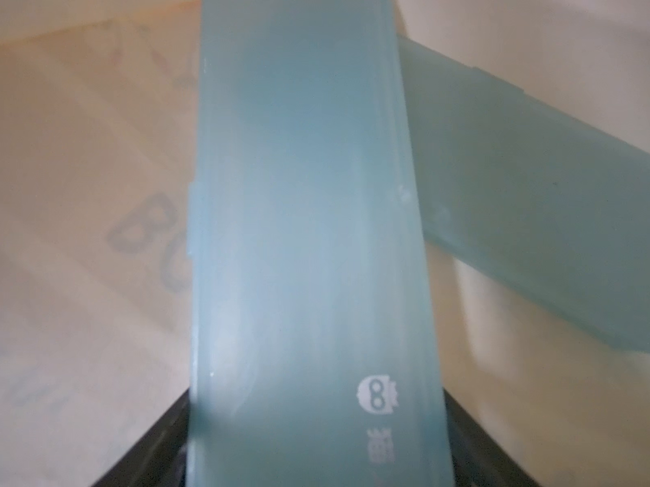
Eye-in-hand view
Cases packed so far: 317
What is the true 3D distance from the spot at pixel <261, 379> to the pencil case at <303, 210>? That's roughly 5.0cm.
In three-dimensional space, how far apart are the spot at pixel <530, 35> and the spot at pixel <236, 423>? 21.9cm or so.
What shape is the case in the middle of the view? A long rectangle
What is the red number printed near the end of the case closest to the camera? The printed number is white, not red.
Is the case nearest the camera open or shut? It looks shut.
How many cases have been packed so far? 317 cases
